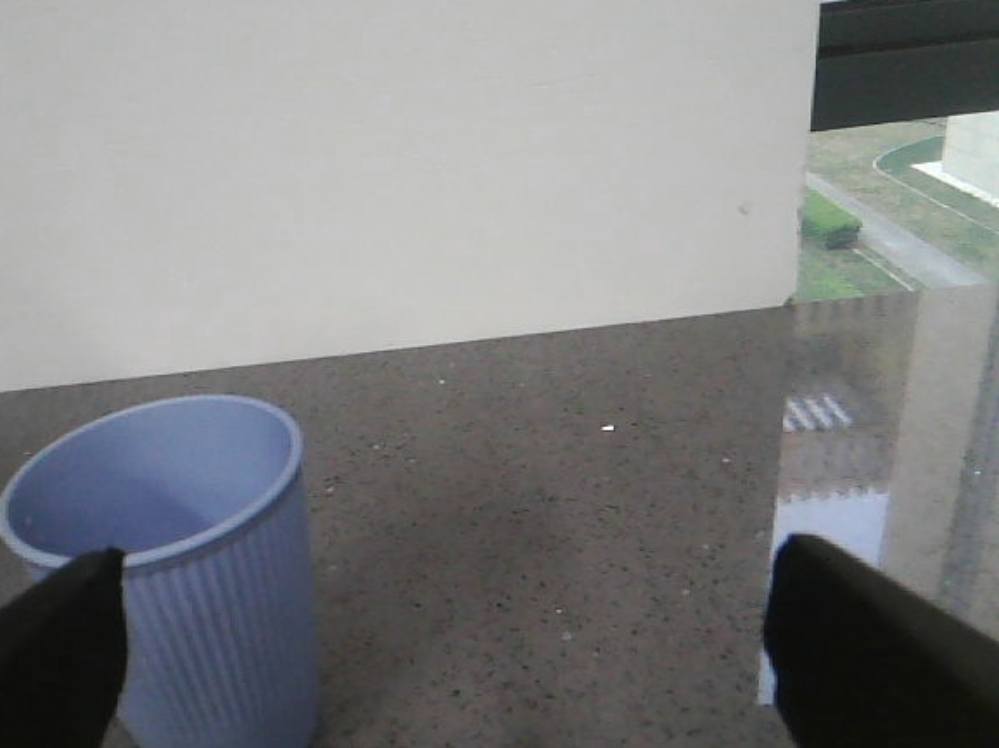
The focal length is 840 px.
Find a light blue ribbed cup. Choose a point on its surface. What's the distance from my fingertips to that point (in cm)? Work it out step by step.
Where the fingertips would meet: pixel (457, 604), depth ≈ 11.7 cm
Light blue ribbed cup: pixel (182, 482), depth ≈ 28.5 cm
Forward = object depth - fingertip depth = 28.5 - 11.7 = 16.8 cm
Right of the fingertips ≈ -9.1 cm
Down from the fingertips ≈ 0.5 cm
Distance = sqrt(forward^2 + right^2 + down^2) = sqrt(16.8^2 + (-9.1)^2 + 0.5^2) = 19.1 cm
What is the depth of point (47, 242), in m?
0.495
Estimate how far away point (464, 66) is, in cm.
46.7
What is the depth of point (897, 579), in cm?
32.6
